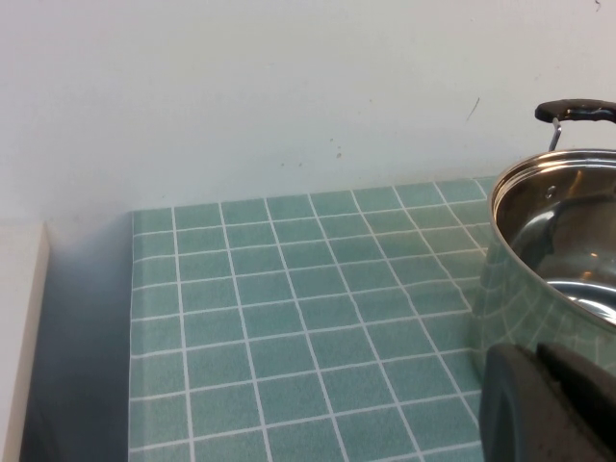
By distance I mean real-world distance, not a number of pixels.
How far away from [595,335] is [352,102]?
370 millimetres

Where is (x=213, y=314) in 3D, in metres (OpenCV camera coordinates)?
(-0.081, 0.067, 0.518)

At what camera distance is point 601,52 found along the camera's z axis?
656 millimetres

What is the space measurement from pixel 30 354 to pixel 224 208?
0.831ft

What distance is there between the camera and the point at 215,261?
0.582 metres

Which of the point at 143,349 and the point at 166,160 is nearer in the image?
the point at 143,349

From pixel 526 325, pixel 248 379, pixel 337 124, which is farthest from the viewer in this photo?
pixel 337 124

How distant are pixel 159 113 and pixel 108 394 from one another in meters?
0.429

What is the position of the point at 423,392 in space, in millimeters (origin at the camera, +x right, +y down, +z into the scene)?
(91, 118, 450)

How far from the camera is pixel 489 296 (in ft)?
1.388

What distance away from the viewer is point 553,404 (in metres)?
0.086

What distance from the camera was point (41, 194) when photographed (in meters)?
0.615

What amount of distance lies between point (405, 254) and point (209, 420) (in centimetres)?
27.0

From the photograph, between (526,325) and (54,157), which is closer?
(526,325)

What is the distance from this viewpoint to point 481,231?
2.080 ft

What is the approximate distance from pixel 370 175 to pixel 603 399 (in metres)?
0.612

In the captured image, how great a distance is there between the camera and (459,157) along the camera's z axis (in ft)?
2.308

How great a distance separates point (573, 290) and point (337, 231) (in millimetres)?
236

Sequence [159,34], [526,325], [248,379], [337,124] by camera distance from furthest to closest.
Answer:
[337,124], [159,34], [248,379], [526,325]

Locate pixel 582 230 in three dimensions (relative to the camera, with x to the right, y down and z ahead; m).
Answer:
(0.240, -0.007, 0.506)

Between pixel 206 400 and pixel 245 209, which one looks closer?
pixel 206 400

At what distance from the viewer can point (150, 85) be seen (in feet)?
1.868

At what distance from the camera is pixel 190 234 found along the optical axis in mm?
620
